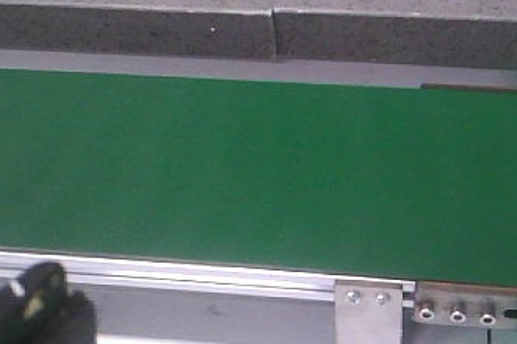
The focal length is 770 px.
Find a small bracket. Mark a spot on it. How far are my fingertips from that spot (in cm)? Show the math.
Where the fingertips would meet: pixel (337, 310), depth ≈ 11.7 cm
Small bracket: pixel (370, 305), depth ≈ 38.3 cm
Forward = object depth − fingertip depth = 38.3 − 11.7 = 26.6 cm
Right of the fingertips ≈ 2.3 cm
Down from the fingertips ≈ 7.1 cm
Straight-line distance = √(forward² + right² + down²) = √(26.6² + 2.3² + 7.1²) = 27.6 cm
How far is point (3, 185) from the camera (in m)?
0.433
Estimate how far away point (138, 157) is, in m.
0.446
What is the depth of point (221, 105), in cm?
47.9
